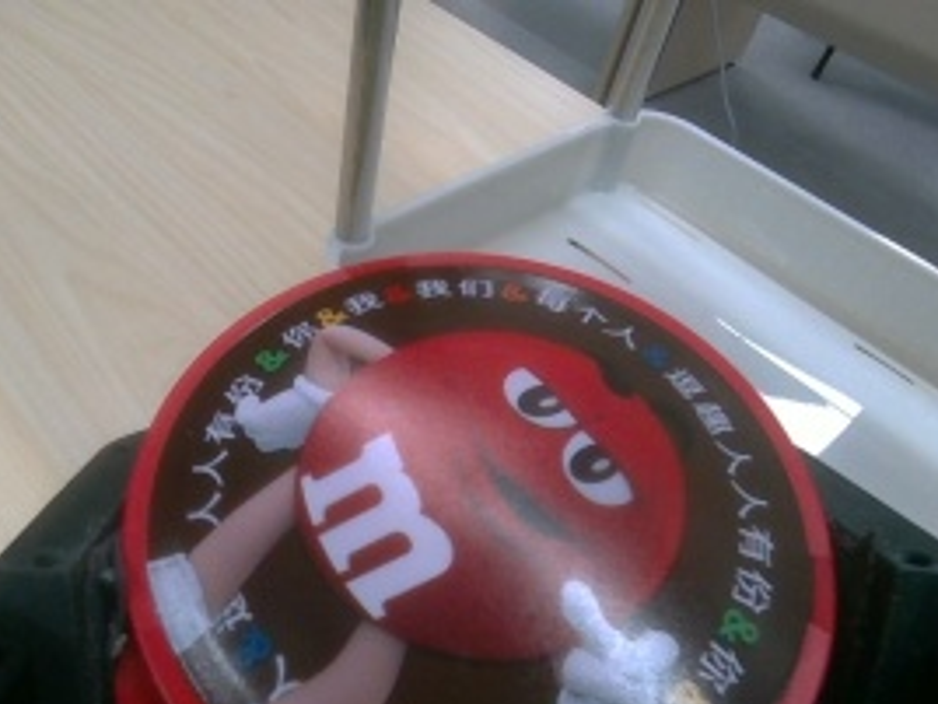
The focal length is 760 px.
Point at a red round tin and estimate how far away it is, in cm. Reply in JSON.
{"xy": [474, 541], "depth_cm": 7.3}
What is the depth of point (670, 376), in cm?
8.5
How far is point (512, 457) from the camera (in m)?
0.078
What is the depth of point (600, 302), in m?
0.090
